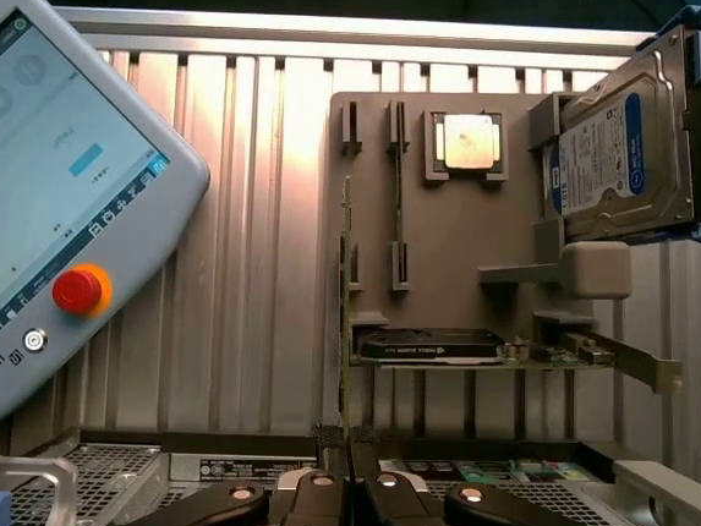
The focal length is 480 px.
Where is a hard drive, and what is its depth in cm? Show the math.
Pixel: (629, 170)
Endpoints: (625, 63), (631, 240)
Apparent span = sqrt((631 - 625)^2 + (240 - 63)^2) = 177 px
Physical span: about 10.4 cm
Distance = focal length * physical span / apparent span = 480 * 10.4 / 177 = 28.2 cm
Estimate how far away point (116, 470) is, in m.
0.315
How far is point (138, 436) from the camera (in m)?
0.363
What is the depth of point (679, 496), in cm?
26.9
